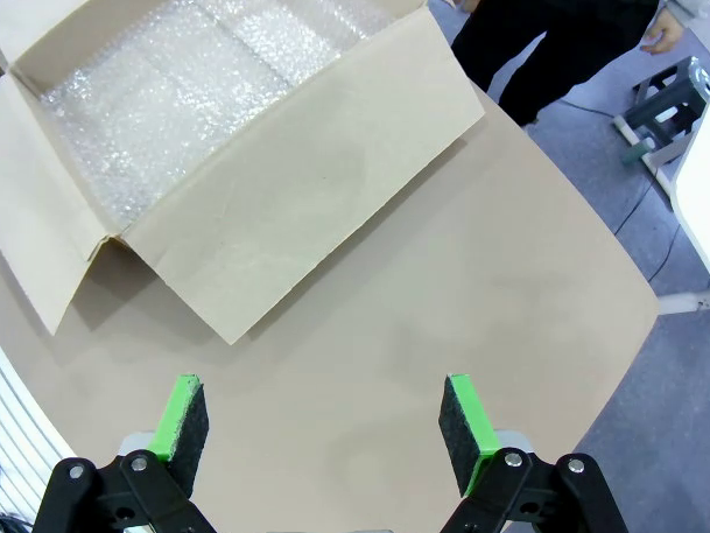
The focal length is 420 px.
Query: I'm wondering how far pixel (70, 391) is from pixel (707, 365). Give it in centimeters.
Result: In the real scene, pixel (707, 365) and pixel (70, 391) are separated by 228.7 cm, point to point.
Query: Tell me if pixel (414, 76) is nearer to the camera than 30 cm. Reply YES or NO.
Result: NO
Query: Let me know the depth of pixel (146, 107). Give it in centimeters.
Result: In camera coordinates, pixel (146, 107) has a depth of 39.0 cm.
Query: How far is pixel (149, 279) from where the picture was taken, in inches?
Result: Looking through the camera, pixel (149, 279) is about 14.7 in away.
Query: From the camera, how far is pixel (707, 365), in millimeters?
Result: From the viewpoint of this photo, pixel (707, 365) is 1460 mm away.
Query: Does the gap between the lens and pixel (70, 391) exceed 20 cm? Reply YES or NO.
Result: YES
